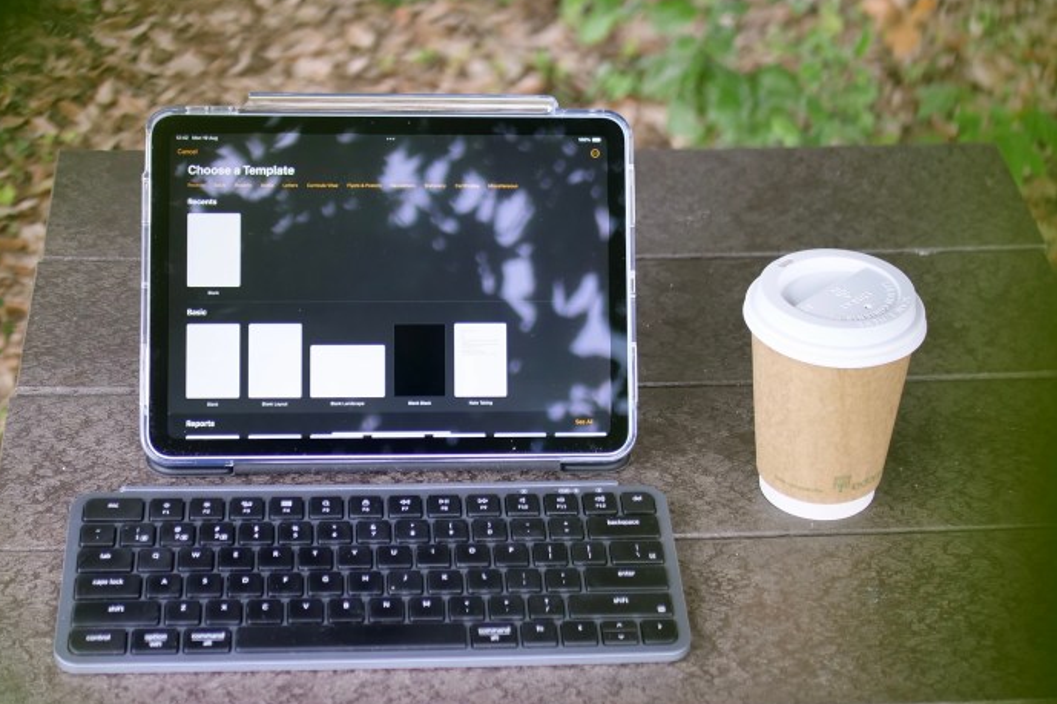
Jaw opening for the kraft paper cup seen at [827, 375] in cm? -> 7.4 cm
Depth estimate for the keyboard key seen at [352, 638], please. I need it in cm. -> 101.6 cm
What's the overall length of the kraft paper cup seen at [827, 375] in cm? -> 13.3 cm
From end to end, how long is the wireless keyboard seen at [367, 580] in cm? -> 29.8 cm
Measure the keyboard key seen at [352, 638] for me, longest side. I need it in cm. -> 10.9 cm
